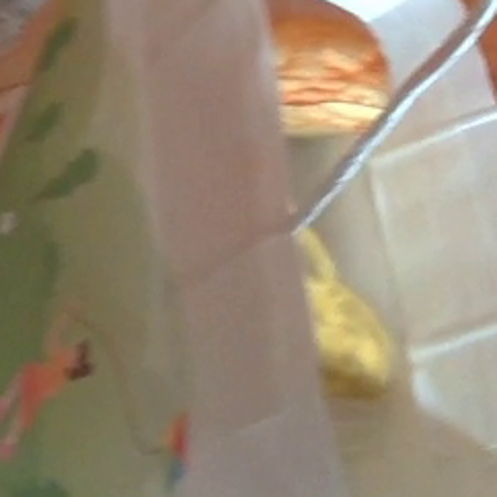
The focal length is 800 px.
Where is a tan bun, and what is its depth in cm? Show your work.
Location: (331, 68)
Edge pixels: (322, 1), (340, 133)
Apparent size = √((340 - 322)² + (133 - 1)²) = 133 px
Actual size ≈ 4.4 cm
Distance = focal length · actual size / apparent size = 800 · 4.4 / 133 = 26.5 cm
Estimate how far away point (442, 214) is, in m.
0.286
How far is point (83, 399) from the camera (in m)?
0.214
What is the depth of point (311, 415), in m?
0.157
